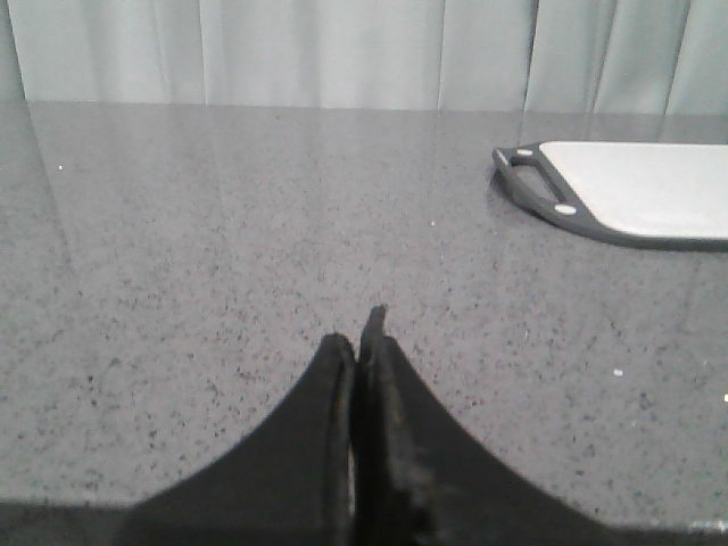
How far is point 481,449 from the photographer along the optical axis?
77 mm

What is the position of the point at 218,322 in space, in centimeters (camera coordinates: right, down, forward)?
(-7.4, 3.8, 28.4)

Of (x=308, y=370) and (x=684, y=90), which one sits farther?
(x=684, y=90)

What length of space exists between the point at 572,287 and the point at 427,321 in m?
0.095

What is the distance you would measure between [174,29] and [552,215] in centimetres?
55.2

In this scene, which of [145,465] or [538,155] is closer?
[145,465]

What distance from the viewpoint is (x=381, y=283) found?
322 mm

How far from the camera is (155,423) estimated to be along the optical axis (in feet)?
0.720

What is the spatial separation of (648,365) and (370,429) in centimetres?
20.4

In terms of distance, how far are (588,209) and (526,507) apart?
1.256 ft

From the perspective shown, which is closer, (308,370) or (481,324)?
(308,370)

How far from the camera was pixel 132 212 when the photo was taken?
1.360ft

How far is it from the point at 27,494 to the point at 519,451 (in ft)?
0.566

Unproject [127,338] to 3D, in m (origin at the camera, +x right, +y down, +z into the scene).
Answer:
(-0.114, 0.044, 0.271)

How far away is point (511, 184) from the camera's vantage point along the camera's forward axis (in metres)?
0.436

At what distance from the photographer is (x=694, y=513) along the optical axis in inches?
7.30

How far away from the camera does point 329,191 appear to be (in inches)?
18.08

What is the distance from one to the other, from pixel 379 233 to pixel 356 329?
11.7 centimetres

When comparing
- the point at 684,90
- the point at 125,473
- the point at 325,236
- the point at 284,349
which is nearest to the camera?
the point at 125,473

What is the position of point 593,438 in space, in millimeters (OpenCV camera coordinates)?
(87, 73, 215)

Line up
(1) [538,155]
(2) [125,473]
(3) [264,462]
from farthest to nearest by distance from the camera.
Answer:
(1) [538,155], (2) [125,473], (3) [264,462]

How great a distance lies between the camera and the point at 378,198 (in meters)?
0.447

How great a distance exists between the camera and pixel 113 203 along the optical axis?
431mm
